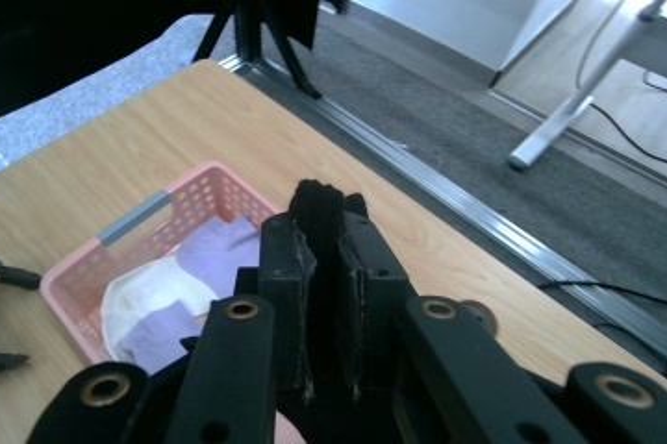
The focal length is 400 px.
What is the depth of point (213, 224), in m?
0.47
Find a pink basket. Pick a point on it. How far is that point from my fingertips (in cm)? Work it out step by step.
Where the fingertips would meet: at (311, 245), depth: about 11.2 cm
Pink basket: at (210, 193), depth: about 45.6 cm
Ahead = object depth - fingertip depth = 45.6 - 11.2 = 34.4 cm
Right of the fingertips: about -8.7 cm
Down from the fingertips: about -3.8 cm
Total distance = sqrt(ahead^2 + right^2 + down^2) = sqrt(34.4^2 + (-8.7)^2 + (-3.8)^2) = 35.7 cm
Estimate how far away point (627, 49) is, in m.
1.20
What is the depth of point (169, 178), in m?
0.52
